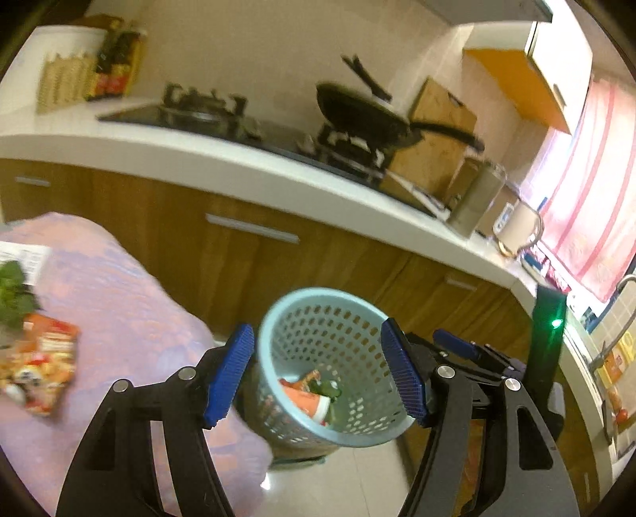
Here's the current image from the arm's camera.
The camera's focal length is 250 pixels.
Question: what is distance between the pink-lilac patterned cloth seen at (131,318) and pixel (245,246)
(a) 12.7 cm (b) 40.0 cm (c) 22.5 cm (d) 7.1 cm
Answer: c

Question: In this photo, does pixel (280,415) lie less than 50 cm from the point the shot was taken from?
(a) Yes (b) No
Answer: a

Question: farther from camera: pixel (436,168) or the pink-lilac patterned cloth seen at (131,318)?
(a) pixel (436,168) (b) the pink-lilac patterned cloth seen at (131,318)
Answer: a

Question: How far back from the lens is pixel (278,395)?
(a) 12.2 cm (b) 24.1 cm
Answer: b

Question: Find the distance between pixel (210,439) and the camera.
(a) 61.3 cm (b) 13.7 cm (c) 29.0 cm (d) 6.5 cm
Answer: b

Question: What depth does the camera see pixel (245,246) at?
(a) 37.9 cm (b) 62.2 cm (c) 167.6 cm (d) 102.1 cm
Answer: a

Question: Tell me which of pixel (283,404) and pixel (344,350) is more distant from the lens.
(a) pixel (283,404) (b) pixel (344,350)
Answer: b

